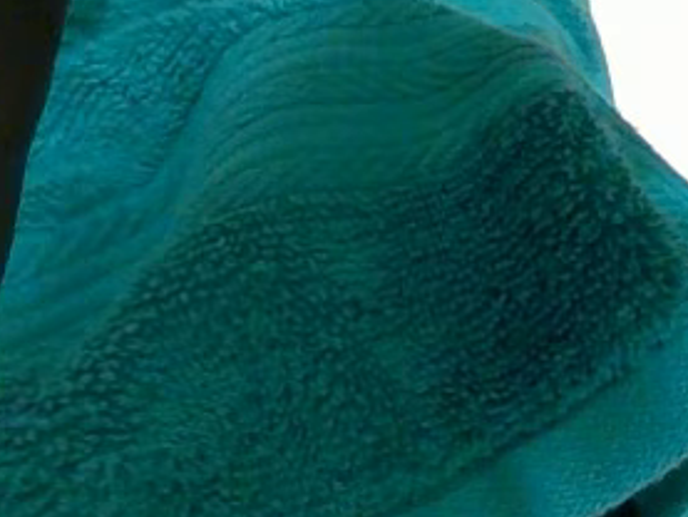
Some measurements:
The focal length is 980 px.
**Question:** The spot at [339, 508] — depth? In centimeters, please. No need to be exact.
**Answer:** 14

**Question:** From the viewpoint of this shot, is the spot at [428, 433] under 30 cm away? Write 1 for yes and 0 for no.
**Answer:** 1

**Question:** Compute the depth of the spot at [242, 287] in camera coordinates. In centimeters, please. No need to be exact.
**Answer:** 15

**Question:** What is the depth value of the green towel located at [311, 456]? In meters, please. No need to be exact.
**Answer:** 0.14

